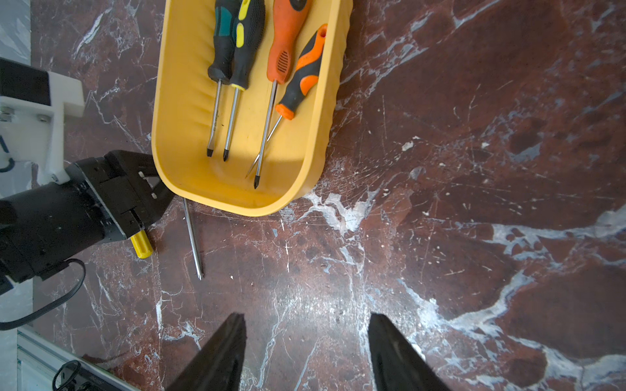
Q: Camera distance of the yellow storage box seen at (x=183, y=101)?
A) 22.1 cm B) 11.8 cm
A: A
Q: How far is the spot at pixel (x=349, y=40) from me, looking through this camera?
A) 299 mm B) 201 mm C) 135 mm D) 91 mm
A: B
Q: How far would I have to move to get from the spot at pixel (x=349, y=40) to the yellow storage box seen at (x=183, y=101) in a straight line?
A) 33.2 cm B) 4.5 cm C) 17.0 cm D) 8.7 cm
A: C
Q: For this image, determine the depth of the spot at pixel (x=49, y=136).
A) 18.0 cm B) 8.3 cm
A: A
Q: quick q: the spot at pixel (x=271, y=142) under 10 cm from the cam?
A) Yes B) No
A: B
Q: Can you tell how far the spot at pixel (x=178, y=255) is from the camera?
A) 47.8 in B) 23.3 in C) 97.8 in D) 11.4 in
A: D
